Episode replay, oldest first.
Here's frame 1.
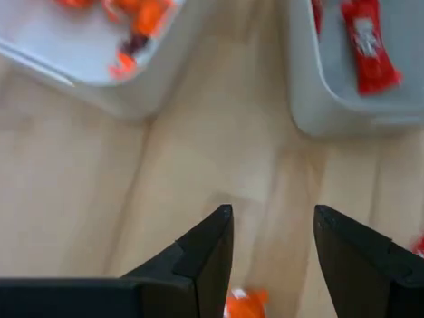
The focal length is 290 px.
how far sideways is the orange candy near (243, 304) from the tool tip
13 mm to the left.
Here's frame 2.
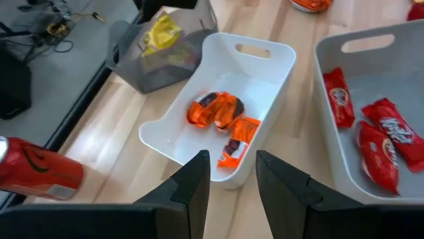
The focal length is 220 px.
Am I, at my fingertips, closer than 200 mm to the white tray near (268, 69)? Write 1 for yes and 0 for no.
0
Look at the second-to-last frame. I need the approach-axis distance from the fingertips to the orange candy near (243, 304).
59 mm.
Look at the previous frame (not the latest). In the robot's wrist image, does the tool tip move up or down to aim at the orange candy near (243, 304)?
Down.
